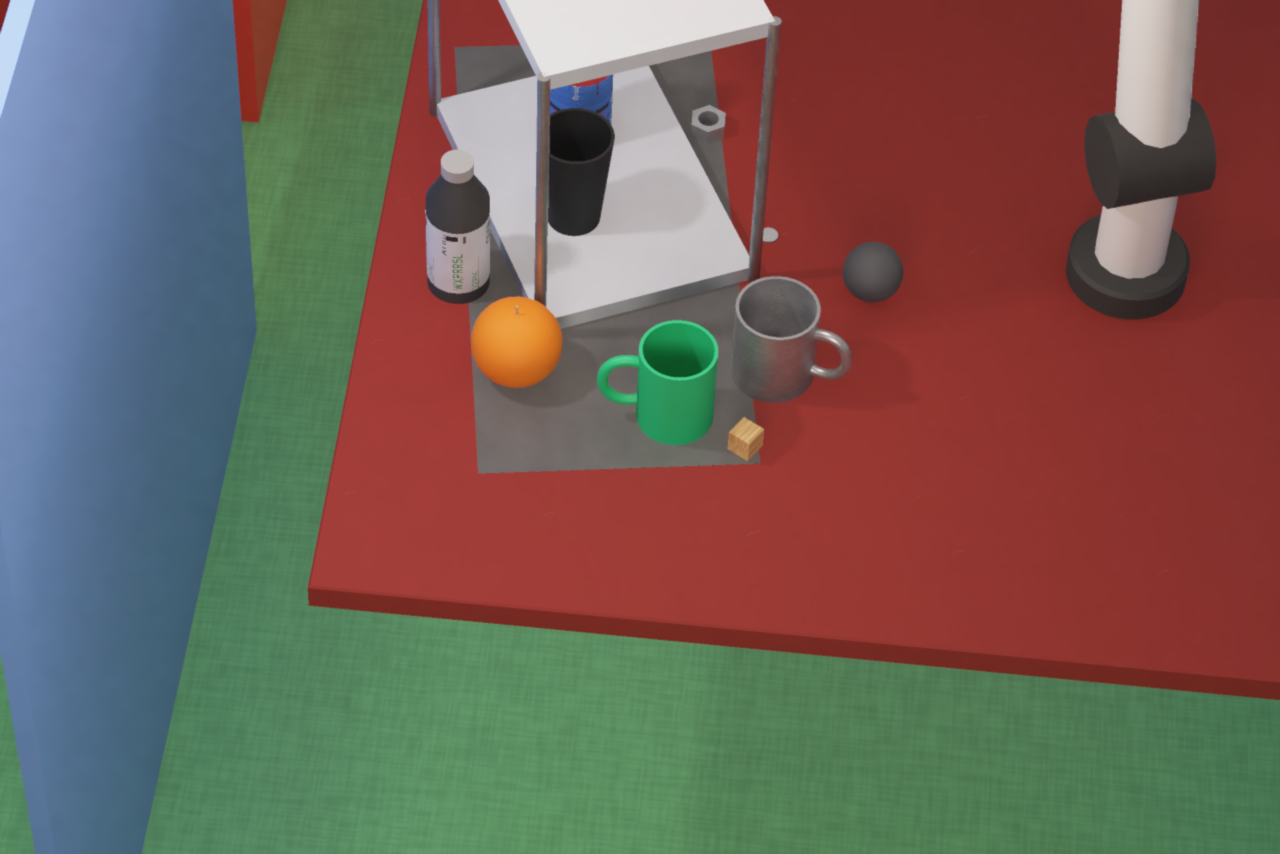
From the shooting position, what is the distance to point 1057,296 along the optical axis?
3445 millimetres

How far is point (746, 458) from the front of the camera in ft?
10.829

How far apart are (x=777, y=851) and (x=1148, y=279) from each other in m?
0.968

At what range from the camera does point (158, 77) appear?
3710 millimetres

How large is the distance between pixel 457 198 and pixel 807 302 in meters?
0.332

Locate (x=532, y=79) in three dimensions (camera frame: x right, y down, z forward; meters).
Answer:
(-0.105, -0.340, 3.583)

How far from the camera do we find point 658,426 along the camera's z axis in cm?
329.9

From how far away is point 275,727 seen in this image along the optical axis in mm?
4179

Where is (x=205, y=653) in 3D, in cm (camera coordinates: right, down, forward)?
(-50.4, 26.3, 424.2)

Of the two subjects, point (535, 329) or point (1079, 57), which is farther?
point (1079, 57)

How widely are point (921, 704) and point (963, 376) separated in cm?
92.7

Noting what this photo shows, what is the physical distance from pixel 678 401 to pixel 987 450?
0.951 feet

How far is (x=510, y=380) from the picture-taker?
3313mm

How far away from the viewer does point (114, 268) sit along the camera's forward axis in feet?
11.710

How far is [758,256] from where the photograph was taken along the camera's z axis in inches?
134.46

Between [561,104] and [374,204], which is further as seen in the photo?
[374,204]
